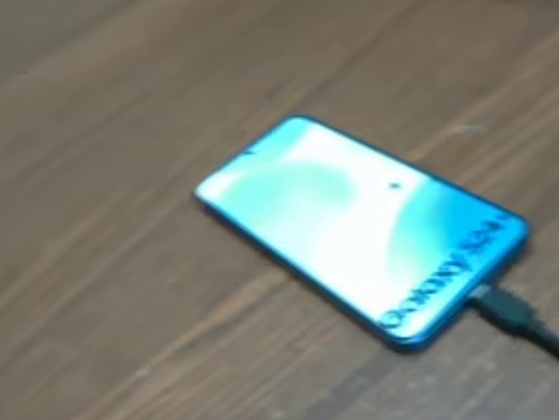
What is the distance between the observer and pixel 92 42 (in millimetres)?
586

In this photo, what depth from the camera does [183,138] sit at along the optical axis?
42.4 centimetres

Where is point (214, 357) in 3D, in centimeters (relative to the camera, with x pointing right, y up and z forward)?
(-2.6, -5.9, 28.8)

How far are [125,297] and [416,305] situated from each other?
0.141m

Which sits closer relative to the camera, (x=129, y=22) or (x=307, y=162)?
(x=307, y=162)

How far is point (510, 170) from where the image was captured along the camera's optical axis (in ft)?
1.026

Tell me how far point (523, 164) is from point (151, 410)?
0.625 ft

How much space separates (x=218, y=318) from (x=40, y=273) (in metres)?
0.117

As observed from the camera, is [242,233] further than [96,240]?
No

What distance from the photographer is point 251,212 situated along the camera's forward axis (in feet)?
1.108

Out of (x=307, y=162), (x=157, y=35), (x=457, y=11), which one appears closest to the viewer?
(x=307, y=162)

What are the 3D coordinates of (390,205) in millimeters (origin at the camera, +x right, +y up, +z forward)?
(48, 2, 307)

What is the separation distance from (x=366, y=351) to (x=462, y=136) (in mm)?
130

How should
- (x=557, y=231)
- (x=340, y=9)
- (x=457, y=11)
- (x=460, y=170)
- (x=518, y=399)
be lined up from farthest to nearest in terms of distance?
(x=340, y=9)
(x=457, y=11)
(x=460, y=170)
(x=557, y=231)
(x=518, y=399)

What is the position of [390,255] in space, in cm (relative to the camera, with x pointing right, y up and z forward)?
(4.5, -1.8, 28.6)

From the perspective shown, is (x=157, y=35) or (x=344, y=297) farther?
(x=157, y=35)

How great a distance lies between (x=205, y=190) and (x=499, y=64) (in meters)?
0.172

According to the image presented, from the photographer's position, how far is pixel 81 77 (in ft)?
1.766

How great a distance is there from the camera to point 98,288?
13.52 inches

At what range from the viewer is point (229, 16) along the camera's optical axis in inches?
21.11

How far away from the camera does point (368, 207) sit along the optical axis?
12.25 inches

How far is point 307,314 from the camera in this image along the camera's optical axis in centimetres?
28.9

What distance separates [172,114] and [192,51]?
82 millimetres
